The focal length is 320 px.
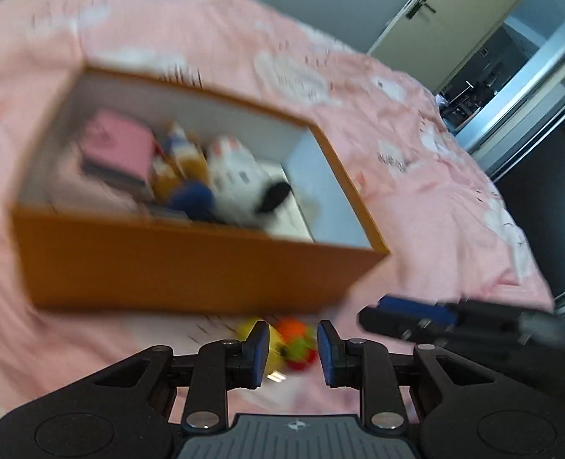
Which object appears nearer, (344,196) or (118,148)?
(118,148)

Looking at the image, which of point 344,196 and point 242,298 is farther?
point 344,196

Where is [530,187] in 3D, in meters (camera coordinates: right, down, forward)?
(1.598, -0.311, 1.573)

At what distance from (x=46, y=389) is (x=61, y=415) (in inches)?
7.15

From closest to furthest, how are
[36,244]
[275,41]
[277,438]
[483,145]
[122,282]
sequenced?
1. [277,438]
2. [36,244]
3. [122,282]
4. [275,41]
5. [483,145]

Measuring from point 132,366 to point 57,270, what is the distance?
0.13 m

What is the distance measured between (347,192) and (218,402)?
285 mm

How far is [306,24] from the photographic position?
1753mm

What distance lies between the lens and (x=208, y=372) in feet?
0.26

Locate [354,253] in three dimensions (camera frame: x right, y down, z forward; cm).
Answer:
(5.6, 1.9, 24.2)

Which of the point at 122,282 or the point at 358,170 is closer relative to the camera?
the point at 122,282

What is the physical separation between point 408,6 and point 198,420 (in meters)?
2.37

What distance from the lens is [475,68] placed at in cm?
311.6

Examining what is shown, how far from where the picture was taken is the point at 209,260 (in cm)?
20.0

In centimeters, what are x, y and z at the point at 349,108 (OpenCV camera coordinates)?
(14.8, -27.6, 67.1)

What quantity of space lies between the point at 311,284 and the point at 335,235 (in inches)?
3.45

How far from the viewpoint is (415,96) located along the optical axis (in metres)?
1.05

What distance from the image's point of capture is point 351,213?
31.8cm

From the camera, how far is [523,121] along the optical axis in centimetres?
156.8

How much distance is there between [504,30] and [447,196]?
4016 mm

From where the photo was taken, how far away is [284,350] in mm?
263

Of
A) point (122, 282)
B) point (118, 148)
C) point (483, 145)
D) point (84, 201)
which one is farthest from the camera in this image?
point (483, 145)

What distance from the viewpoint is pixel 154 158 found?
0.29 meters
